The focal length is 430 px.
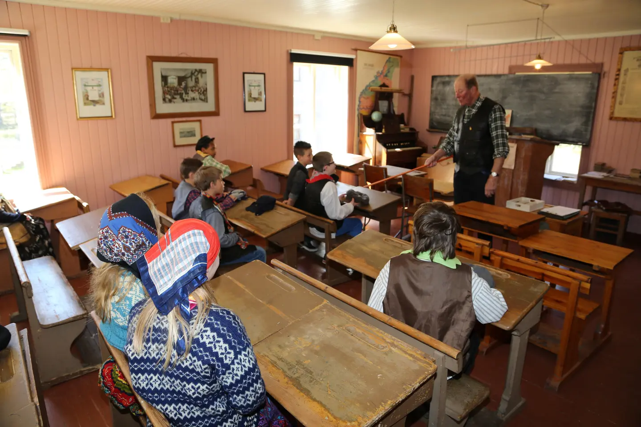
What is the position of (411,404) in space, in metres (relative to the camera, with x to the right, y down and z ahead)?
(0.29, 0.62, 1.40)

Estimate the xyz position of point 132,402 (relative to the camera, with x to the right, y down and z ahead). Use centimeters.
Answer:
(-72, 72, 166)

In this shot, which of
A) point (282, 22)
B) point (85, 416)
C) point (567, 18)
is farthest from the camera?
point (282, 22)

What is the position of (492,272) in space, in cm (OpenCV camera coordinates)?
(90, 31, 227)

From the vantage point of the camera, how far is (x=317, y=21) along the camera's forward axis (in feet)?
17.8

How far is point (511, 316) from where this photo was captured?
6.09 feet

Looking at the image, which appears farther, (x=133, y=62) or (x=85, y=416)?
(x=133, y=62)

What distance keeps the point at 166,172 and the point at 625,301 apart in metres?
5.02

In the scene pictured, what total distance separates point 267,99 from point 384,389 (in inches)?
213

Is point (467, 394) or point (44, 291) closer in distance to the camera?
point (467, 394)

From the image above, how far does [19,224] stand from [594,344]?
180 inches

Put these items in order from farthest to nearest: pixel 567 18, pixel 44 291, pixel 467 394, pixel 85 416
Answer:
1. pixel 567 18
2. pixel 44 291
3. pixel 85 416
4. pixel 467 394

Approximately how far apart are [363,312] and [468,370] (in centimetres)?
63

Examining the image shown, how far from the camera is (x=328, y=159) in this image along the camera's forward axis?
3.71 m

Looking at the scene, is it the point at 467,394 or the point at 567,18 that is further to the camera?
the point at 567,18

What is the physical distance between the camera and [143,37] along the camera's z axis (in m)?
4.89

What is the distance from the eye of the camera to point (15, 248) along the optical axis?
109 inches

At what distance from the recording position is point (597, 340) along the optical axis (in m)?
3.02

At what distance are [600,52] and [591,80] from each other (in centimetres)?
37

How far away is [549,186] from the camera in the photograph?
650 cm

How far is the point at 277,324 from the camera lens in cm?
170

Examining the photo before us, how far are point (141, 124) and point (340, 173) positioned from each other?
131 inches

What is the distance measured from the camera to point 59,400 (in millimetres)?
2533
